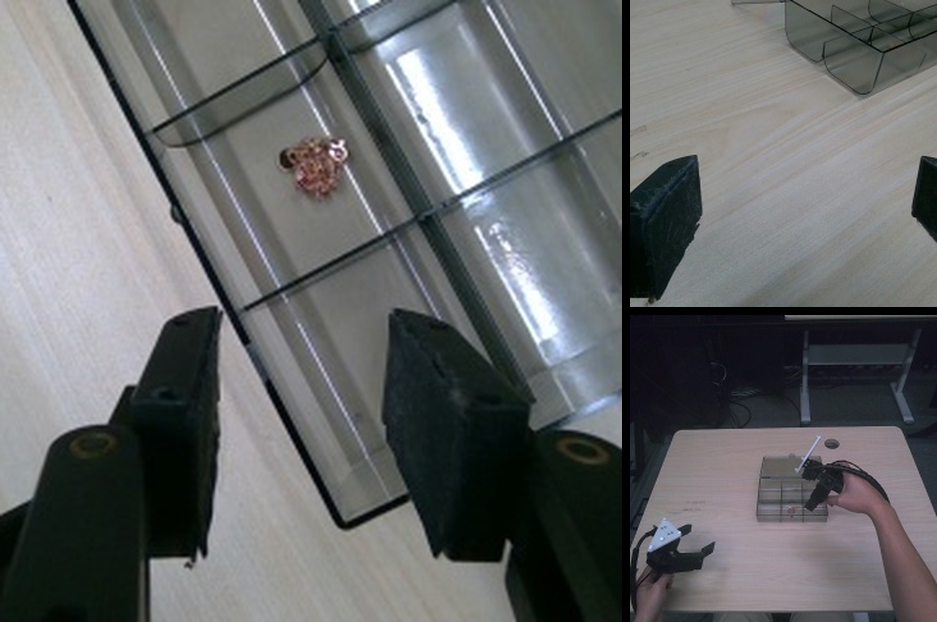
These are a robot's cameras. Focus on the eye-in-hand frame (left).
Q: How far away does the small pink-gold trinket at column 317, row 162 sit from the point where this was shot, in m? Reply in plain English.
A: In this image, the depth of the small pink-gold trinket at column 317, row 162 is roughly 0.182 m.
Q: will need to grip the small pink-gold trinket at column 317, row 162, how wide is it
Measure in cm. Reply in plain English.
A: The small pink-gold trinket at column 317, row 162 measures 1.9 cm across.
